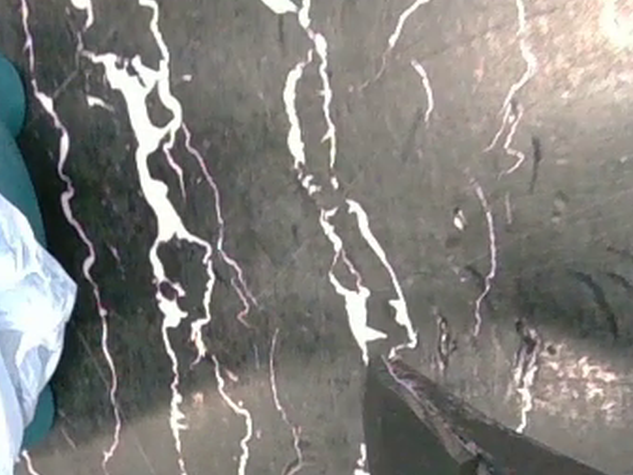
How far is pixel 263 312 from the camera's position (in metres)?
0.250

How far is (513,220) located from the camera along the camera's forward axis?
216 mm

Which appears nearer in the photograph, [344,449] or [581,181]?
[581,181]

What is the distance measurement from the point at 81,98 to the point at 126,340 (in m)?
0.083

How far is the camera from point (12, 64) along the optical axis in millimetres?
275

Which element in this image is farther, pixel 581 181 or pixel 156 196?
pixel 156 196

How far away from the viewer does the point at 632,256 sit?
0.206 metres

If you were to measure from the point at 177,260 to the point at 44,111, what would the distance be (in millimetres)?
72

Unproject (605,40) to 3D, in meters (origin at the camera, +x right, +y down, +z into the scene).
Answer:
(0.066, -0.045, 0.202)

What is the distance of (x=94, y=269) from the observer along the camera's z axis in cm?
27.5

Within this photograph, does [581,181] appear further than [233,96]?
No

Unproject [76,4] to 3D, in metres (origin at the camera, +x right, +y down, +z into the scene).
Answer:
(-0.079, -0.076, 0.261)

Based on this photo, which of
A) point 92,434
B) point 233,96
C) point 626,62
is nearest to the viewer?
point 626,62

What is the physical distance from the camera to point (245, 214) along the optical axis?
248 mm

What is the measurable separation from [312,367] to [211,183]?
2.52 inches

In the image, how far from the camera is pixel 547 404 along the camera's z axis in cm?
21.9

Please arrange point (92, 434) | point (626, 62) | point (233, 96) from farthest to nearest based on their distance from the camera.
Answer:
1. point (92, 434)
2. point (233, 96)
3. point (626, 62)

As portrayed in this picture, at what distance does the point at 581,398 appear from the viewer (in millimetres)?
216

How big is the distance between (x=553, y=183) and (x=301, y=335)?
0.083 m

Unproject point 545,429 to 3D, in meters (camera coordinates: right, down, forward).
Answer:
(0.059, 0.050, 0.221)

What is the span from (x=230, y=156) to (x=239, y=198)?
13 millimetres

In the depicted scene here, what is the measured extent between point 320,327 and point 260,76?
0.248 ft

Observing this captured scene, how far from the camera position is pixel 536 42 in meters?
0.208
